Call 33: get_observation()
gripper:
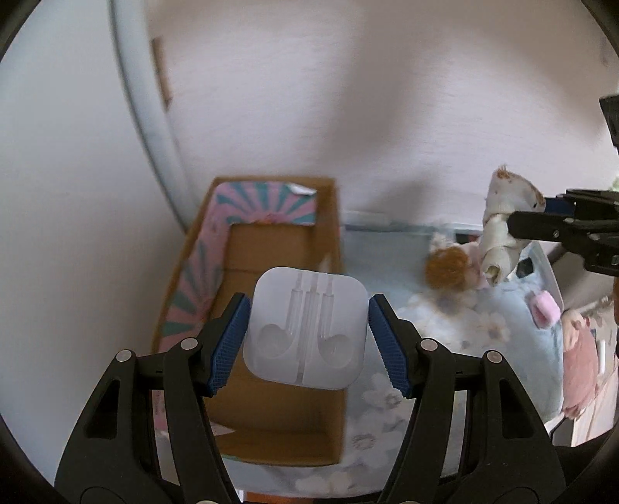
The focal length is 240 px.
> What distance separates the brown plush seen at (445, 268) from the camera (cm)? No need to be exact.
33
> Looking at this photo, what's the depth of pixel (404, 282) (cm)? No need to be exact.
38
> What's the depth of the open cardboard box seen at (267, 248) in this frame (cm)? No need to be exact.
39
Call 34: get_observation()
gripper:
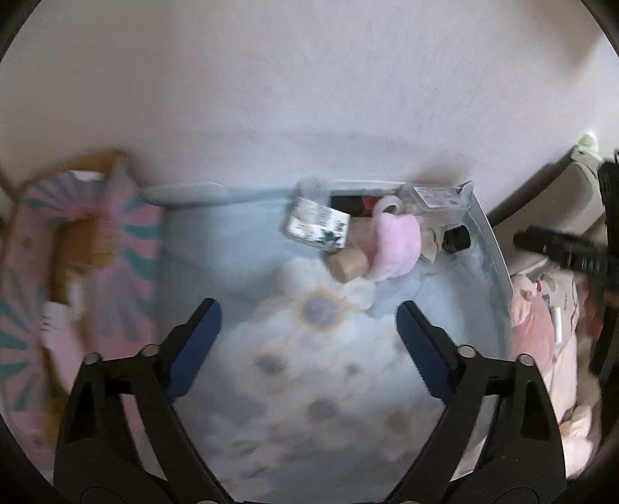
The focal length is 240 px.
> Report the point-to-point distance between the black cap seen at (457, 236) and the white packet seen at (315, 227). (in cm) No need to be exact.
21
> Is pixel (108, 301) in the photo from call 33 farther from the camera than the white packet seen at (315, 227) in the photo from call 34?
No.
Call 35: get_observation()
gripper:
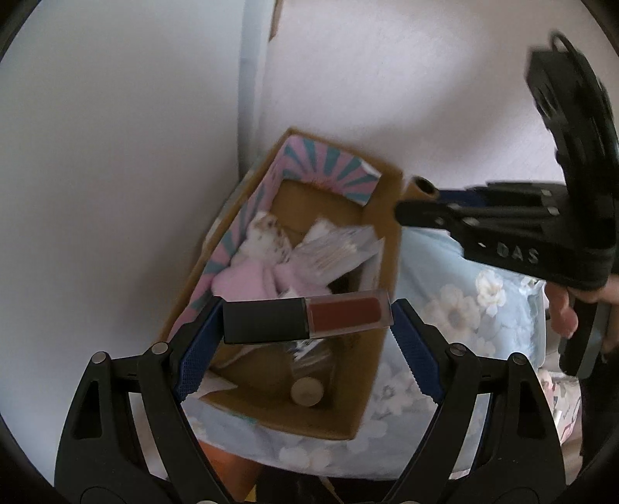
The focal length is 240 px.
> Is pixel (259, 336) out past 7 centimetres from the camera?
Yes.
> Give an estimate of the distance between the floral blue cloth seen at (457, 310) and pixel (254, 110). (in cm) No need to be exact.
44
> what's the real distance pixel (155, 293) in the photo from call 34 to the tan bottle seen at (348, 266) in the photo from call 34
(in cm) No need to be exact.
22
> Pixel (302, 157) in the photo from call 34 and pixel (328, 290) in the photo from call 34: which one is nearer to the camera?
pixel (302, 157) in the photo from call 34
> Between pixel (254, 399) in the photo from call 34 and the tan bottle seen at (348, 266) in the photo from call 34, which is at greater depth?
tan bottle seen at (348, 266) in the photo from call 34
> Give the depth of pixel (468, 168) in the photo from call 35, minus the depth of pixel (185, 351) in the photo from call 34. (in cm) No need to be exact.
19
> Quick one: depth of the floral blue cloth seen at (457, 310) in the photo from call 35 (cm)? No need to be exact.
34
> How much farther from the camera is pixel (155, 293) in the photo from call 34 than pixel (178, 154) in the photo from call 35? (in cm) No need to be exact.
4
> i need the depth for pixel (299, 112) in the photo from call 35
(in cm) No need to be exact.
28
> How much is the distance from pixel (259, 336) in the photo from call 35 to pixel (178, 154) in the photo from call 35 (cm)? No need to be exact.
19
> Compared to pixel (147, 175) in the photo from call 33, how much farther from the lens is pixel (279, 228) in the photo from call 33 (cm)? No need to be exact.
18
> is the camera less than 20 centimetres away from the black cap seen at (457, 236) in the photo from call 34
No.
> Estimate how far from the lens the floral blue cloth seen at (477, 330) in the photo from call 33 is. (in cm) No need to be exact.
32
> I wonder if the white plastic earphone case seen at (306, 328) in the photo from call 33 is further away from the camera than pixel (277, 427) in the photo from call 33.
No.
